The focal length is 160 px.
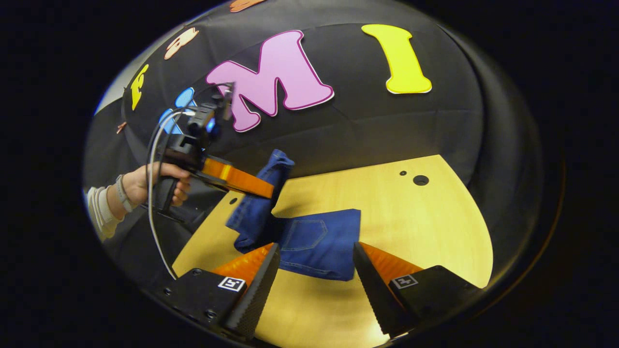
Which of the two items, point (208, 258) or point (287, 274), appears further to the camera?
point (208, 258)

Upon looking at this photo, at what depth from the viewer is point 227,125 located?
477 millimetres

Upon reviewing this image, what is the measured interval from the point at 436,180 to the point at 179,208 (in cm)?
137.6

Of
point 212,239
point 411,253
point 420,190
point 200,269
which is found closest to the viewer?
point 200,269

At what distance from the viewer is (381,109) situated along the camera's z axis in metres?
0.377

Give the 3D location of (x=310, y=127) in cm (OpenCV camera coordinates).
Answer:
(0.1, -17.9, 46.1)

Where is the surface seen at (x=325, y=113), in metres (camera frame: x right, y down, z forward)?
(0.045, -0.216, 0.419)

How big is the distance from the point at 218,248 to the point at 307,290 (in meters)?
0.409

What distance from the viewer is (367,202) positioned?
0.440 metres

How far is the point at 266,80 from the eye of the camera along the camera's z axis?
1.170 feet

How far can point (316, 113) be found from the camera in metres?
0.422

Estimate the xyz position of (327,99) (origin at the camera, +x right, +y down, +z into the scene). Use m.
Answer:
(0.049, -0.250, 0.385)

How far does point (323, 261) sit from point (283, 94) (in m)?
0.509

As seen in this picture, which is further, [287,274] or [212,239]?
[212,239]

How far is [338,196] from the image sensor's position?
51.2cm

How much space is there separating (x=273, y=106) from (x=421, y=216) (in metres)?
0.549

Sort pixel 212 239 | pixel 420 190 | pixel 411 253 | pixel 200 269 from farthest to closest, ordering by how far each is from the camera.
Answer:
pixel 212 239 > pixel 420 190 > pixel 411 253 > pixel 200 269

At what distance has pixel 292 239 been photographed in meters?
0.393

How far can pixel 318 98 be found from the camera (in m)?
0.386

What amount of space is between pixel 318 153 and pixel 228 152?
1.216 ft

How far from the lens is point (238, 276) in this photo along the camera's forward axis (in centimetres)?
8.0

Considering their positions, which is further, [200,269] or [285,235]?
[285,235]
